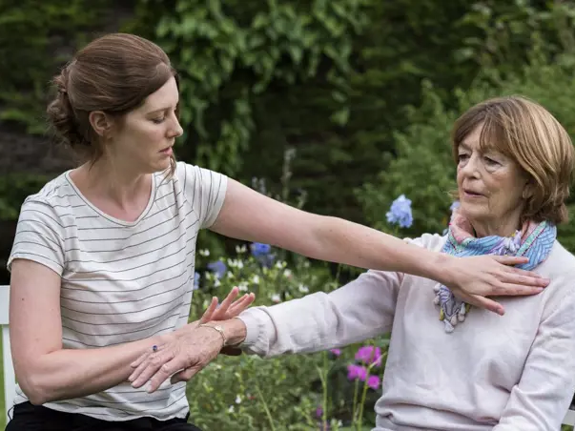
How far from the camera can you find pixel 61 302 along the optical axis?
8.19 ft

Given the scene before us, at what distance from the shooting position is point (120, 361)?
2311mm

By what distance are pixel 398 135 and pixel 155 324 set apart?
10.2 ft

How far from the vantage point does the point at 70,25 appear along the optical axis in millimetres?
6645

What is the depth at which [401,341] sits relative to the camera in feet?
8.66

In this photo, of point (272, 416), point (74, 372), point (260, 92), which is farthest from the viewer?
point (260, 92)

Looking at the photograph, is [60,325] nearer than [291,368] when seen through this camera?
Yes

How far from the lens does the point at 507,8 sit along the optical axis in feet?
21.9

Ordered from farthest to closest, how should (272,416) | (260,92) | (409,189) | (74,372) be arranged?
(260,92) → (409,189) → (272,416) → (74,372)

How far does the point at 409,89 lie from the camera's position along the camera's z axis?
6836 mm

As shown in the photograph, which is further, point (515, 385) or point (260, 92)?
point (260, 92)

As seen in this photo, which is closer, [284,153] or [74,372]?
[74,372]

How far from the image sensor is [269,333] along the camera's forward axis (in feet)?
8.44

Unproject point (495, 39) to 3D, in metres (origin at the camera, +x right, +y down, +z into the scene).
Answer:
(1.34, -1.13, 6.67)

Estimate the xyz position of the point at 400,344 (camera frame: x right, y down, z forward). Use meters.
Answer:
(0.29, 0.33, 2.64)

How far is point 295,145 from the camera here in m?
6.85

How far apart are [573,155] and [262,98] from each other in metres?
4.24

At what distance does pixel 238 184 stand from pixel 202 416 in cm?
123

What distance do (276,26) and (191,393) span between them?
313 centimetres

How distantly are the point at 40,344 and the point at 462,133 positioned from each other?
1148mm

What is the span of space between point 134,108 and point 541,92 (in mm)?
2824

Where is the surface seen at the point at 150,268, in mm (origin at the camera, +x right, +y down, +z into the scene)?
(-338, 130, 2551)

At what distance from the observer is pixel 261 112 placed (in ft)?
21.9
